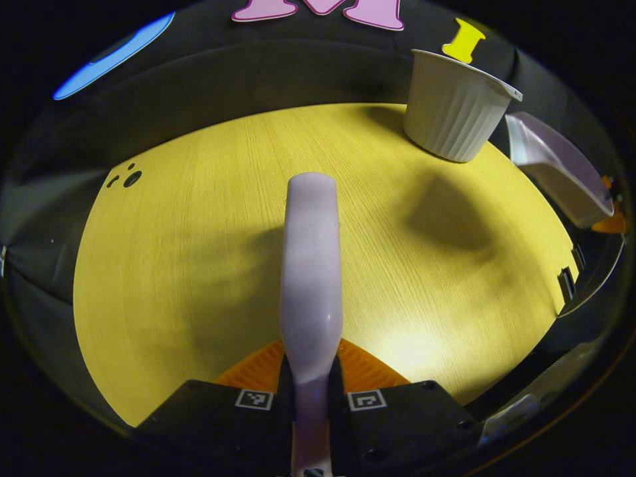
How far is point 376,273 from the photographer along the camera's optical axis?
24.0 centimetres

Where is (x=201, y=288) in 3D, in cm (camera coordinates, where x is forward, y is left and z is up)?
(22.1, 14.1, -6.8)

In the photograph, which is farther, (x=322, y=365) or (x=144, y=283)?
(x=144, y=283)

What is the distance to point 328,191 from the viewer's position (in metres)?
0.145

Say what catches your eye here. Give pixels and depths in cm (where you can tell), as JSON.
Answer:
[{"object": "white ribbed garbage bin", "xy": [453, 106]}, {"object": "broom", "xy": [311, 265]}, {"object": "small round yellow wood-grain counter", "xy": [203, 225], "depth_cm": 26.3}, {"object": "desk", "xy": [183, 252], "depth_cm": 24.2}]

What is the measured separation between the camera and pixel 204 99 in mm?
283

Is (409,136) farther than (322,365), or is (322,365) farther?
(409,136)

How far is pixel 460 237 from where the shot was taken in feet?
0.892

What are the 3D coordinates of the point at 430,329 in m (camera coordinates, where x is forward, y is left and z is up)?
(0.209, -0.139, -0.124)

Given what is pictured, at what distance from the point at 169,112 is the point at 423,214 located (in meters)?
0.510

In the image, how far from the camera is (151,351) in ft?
0.556

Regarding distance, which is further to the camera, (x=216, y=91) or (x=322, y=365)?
(x=216, y=91)

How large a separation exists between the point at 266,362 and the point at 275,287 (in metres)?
0.127

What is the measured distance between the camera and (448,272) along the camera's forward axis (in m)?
0.246

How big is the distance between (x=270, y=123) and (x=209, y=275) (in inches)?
14.73

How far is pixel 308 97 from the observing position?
38.5 centimetres

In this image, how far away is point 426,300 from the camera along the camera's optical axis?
228mm

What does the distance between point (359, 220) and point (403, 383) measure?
0.228 metres
